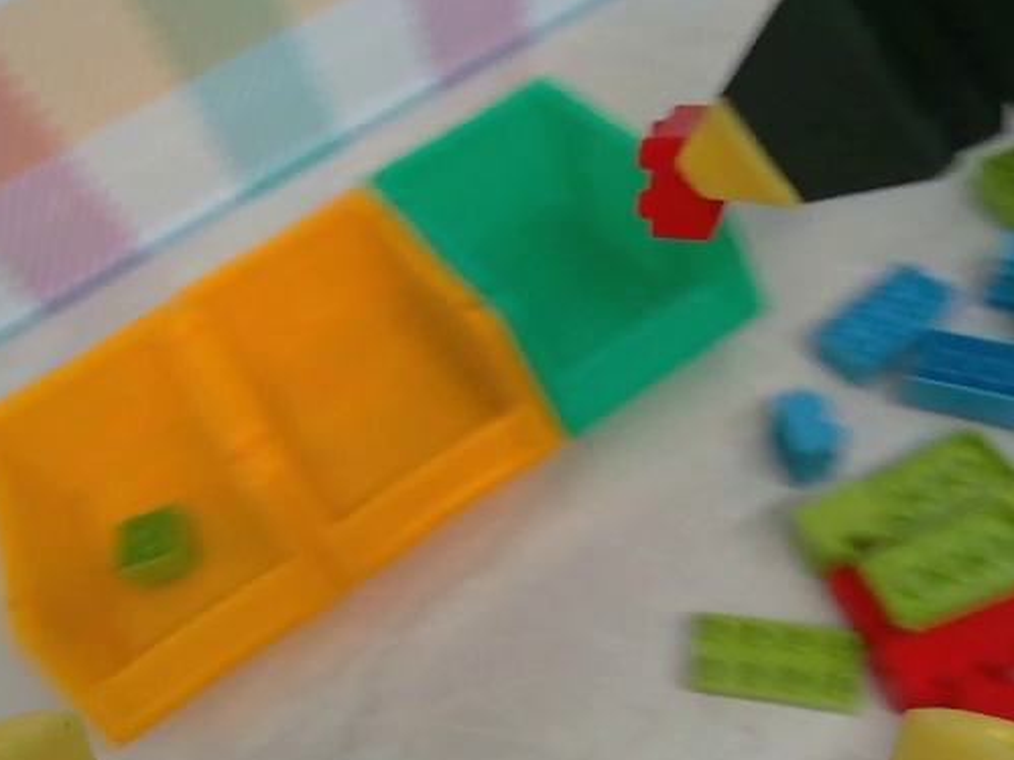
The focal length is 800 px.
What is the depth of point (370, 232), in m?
0.434
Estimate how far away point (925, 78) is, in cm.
17.4
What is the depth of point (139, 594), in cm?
41.1
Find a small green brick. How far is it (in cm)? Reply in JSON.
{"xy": [791, 663], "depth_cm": 31.3}
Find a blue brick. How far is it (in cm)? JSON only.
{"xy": [864, 338], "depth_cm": 37.3}
